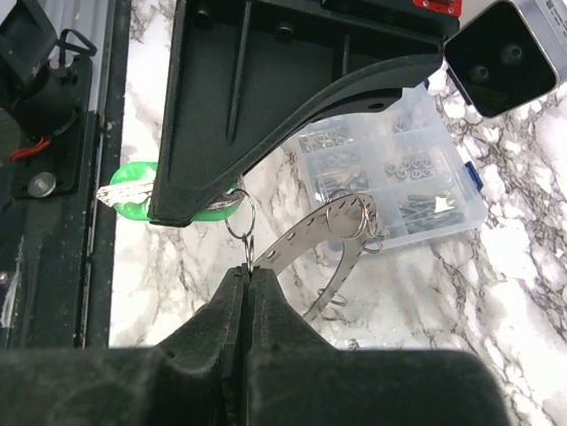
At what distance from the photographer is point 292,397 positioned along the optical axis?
0.030m

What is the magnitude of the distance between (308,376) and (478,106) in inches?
7.82

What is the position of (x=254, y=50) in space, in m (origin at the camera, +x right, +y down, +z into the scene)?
(-0.011, -0.059, 0.147)

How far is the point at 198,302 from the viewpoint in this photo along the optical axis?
0.353 m

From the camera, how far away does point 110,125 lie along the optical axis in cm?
45.9

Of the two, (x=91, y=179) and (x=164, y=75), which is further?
(x=164, y=75)

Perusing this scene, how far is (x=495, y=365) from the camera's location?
0.313 meters

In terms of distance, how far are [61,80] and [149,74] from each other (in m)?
0.107

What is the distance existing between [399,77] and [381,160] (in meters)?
0.243

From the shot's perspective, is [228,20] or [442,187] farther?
[442,187]

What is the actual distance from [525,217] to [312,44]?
1.008 feet

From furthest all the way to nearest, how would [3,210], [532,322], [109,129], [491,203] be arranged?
[109,129], [3,210], [491,203], [532,322]

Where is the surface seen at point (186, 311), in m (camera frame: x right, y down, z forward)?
(-0.086, 0.087, 0.350)

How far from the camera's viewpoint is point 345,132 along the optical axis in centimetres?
41.5

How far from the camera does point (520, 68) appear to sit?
0.557 feet

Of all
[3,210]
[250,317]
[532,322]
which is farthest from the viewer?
[3,210]

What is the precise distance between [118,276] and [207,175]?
270mm

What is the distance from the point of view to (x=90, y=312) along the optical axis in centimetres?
36.0

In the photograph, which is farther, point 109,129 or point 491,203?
point 109,129

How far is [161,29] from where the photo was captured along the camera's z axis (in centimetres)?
52.1

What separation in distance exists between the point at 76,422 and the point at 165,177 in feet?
0.381

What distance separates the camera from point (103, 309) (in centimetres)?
36.0

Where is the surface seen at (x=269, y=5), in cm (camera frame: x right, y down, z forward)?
(-0.5, -7.0, 13.7)
